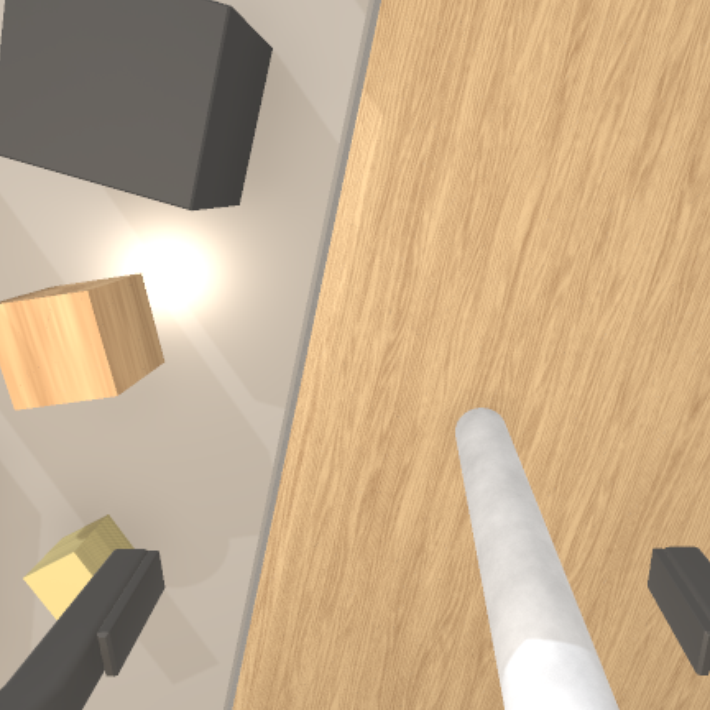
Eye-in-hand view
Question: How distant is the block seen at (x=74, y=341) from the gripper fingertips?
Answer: roughly 18.6 centimeters

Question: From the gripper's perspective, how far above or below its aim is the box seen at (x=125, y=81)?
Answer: up 10.3 centimeters

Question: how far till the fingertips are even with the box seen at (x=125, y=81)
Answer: roughly 11.7 centimeters

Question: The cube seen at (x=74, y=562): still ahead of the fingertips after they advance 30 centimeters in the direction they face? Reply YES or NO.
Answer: NO

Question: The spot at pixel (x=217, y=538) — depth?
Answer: roughly 30.3 centimeters

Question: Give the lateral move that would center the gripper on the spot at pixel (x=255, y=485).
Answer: left 7.9 centimeters

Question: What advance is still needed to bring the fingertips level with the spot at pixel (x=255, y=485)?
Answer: roughly 16.5 centimeters

